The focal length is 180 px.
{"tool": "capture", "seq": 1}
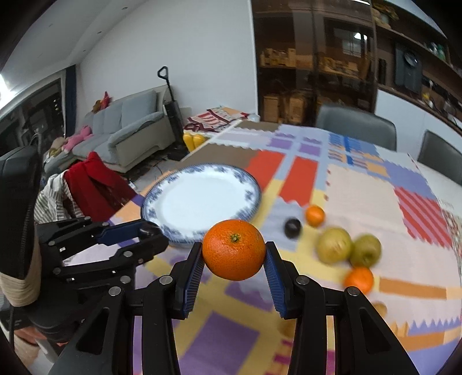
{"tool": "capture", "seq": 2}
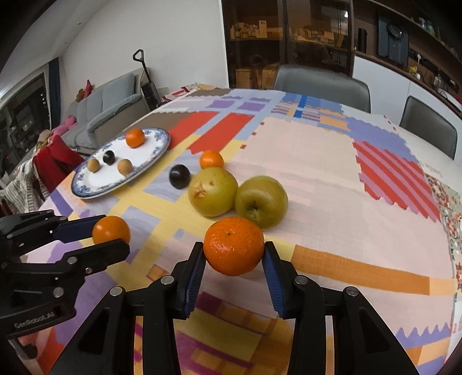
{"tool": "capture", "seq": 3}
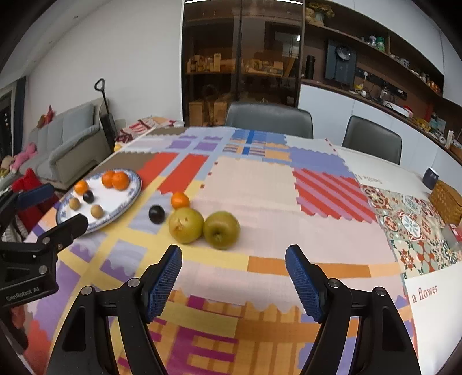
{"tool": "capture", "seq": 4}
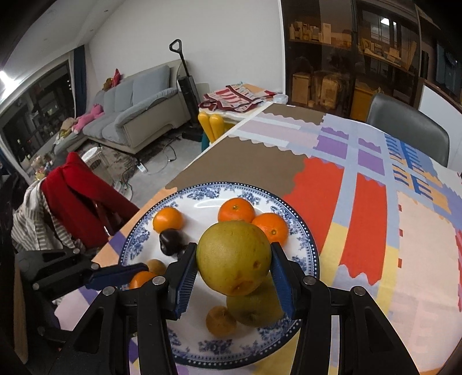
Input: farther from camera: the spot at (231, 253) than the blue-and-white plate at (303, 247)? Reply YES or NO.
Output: NO.
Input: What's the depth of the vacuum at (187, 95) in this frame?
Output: 1530 mm.
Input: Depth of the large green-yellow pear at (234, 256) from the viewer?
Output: 90 mm.
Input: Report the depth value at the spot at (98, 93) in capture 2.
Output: 1767 mm.
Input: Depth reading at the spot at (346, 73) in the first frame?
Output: 800 mm.
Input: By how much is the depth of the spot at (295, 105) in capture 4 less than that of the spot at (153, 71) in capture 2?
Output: 454 mm.
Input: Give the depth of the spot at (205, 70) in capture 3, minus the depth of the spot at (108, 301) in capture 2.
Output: 1020 mm.
